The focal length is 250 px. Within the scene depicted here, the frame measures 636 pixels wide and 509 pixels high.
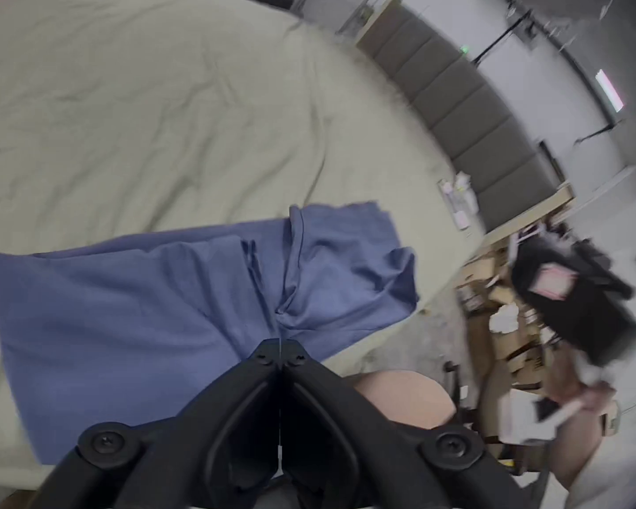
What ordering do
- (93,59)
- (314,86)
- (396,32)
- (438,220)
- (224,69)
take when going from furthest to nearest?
(396,32), (438,220), (314,86), (224,69), (93,59)

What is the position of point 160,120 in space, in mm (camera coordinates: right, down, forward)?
(-181, -157, 224)

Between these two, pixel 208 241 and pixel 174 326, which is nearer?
pixel 174 326

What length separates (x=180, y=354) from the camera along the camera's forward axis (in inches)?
6.23

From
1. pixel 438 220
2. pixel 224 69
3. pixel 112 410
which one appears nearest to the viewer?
pixel 112 410

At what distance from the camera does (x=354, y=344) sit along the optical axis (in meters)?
0.27

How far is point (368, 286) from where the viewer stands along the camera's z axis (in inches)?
11.60

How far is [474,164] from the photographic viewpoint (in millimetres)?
824

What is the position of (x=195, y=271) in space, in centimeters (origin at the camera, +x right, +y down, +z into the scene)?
(-9.8, 1.5, 18.7)

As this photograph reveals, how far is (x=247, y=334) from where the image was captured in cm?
19.6

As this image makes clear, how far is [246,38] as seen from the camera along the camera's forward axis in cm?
42.3

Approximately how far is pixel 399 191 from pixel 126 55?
0.57m

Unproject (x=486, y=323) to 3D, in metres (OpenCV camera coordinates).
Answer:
(1.221, 0.508, 1.535)

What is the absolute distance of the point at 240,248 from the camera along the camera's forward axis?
217 mm

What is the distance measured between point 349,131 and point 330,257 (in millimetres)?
334

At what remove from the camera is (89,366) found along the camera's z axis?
11.3 cm

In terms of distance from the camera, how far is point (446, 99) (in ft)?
2.68

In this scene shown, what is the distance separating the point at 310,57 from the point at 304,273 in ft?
2.16

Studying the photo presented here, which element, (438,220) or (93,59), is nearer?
(93,59)

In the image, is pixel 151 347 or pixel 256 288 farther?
pixel 256 288

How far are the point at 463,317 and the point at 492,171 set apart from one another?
1.33 meters

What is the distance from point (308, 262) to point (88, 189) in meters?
0.23

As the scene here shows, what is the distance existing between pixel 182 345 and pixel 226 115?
29.1cm
